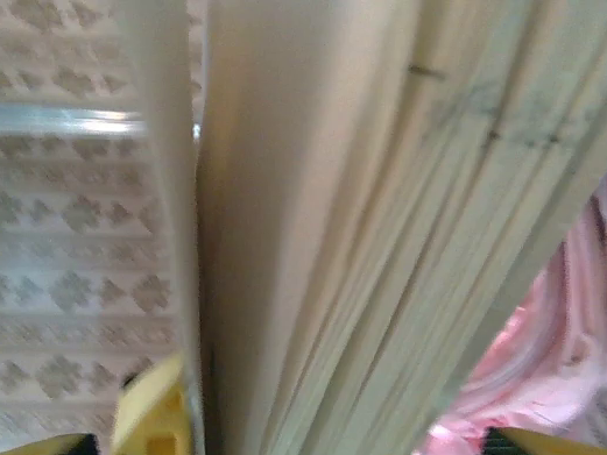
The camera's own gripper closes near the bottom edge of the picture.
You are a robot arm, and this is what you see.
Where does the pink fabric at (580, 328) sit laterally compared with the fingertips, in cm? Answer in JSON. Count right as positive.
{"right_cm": 15.8}
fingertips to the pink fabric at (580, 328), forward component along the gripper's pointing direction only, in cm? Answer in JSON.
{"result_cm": 13.7}
